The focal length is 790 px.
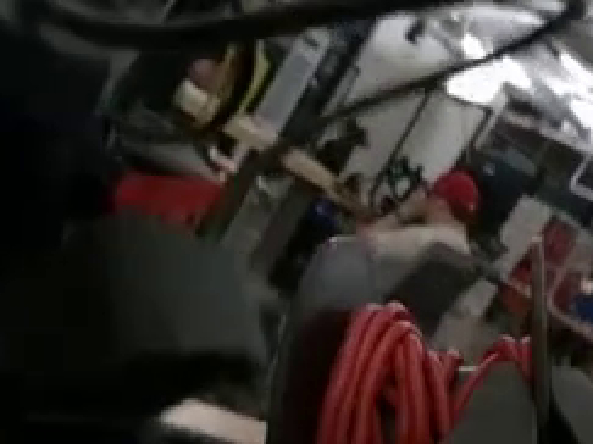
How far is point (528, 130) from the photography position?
5431 millimetres

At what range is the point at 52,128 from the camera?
8.17 inches

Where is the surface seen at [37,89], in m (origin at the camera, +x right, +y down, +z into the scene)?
(-0.058, -0.030, 0.201)

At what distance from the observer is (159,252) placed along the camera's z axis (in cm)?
20.4

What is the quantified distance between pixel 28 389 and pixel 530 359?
134 mm

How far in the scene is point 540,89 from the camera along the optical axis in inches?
211.65

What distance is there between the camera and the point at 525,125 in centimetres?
544.1

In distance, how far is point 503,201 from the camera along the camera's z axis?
5428 millimetres

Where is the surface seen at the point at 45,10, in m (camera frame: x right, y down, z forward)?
(-0.057, -0.049, 0.203)

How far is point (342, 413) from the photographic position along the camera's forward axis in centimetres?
10.7

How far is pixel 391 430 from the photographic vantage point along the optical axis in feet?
0.35

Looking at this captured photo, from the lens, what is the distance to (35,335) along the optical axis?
0.647 feet

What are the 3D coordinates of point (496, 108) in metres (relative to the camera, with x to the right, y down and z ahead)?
(1.419, -0.808, 5.511)
